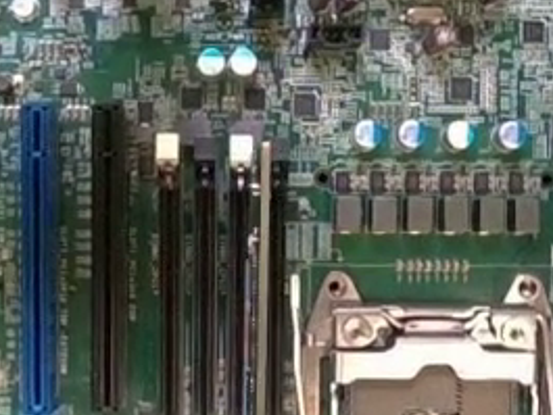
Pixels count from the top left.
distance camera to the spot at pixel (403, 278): 24.9cm
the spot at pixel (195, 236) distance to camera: 24.1cm
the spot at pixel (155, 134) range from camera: 24.4cm
